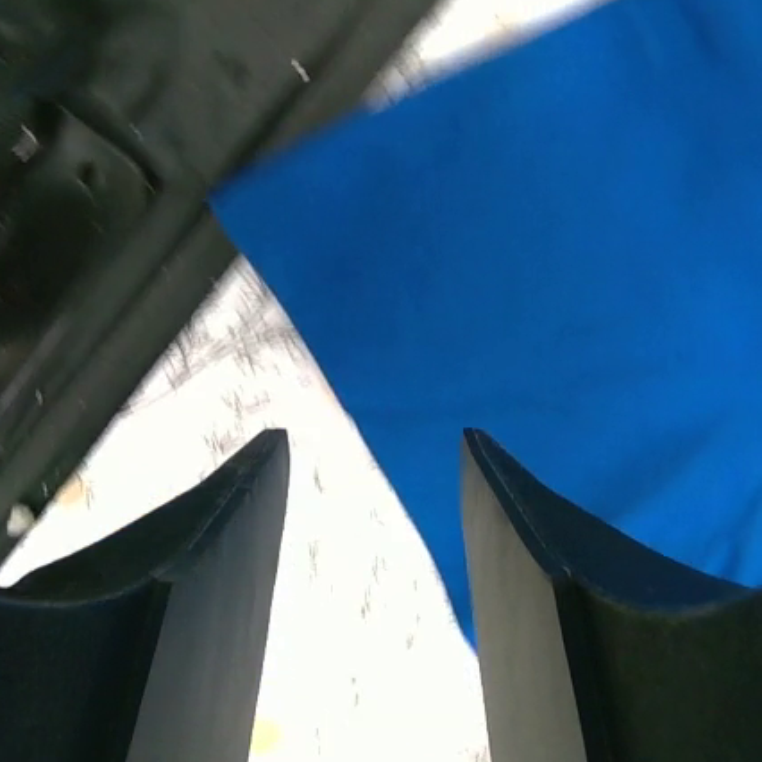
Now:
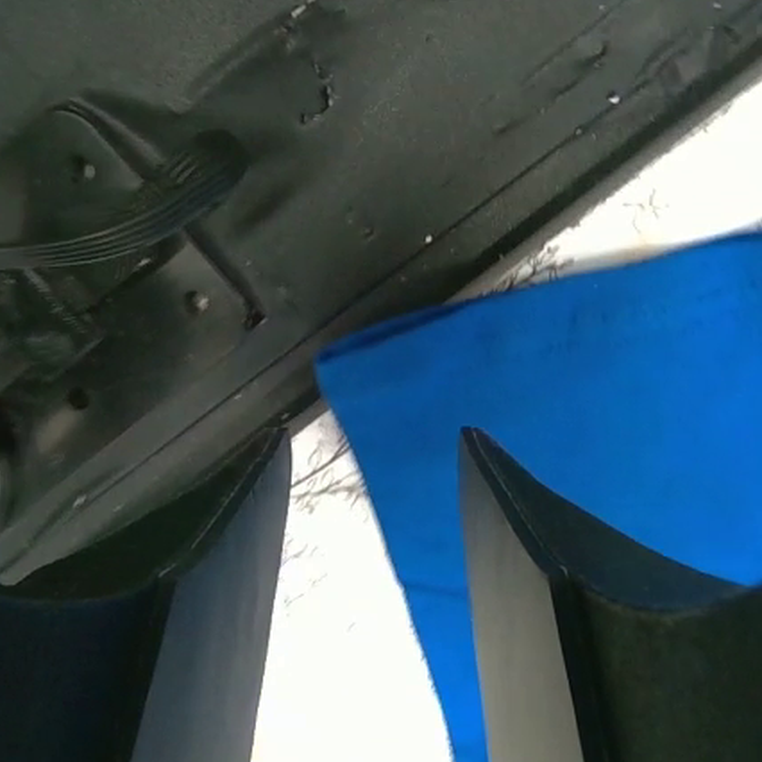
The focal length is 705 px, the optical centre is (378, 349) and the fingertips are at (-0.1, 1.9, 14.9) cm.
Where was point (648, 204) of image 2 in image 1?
out of view
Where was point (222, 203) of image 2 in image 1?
[94, 71]
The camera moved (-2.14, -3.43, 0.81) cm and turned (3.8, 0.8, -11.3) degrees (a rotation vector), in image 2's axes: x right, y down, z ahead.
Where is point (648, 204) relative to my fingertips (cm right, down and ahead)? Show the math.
In image 1: out of view, so can't triangulate
Depth by eye ~ 16.7 cm
Right of the camera = (x - centre x) * depth / focal length = (648 - 378) * 16.7 / 705 = 6.4 cm
Down from the camera = (y - centre y) * depth / focal length = (204 - 349) * 16.7 / 705 = -3.4 cm
Offset = (right, down, depth) - fingertips = (6.4, -3.4, 16.7) - (-0.1, 1.9, 14.9) = (6.5, -5.3, 1.8) cm
Between the fingers? no
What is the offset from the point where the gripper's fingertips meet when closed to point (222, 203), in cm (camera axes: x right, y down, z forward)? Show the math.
In image 1: (94, 71)
Lens distortion: small
Without the rotation = (94, 71) rotated by (-3.8, -0.8, 11.3) degrees = (144, 73)
Shift in y = 73 - 203 = -130 px
Pixels from centre = 73 - 349 = -276 px
Depth = (focal length * move down - pixels from centre * move ahead) / shift = (705 * (-3.43) - (-276) * 0.81) / (-130) = (-2418.15 - (-223.56)) / (-130) = -2194.59 / (-130) = 16.9 cm
Right of the camera = (x - centre x) * depth / focal length = (222 - 378) * 16.9 / 705 = -3.7 cm
Down from the camera = (y - centre y) * depth / focal length = (203 - 349) * 16.9 / 705 = -3.5 cm
Offset = (right, down, depth) - fingertips = (-3.7, -3.5, 16.9) - (-0.1, 1.9, 14.9) = (-3.6, -5.4, 2.0) cm
Between the fingers? no
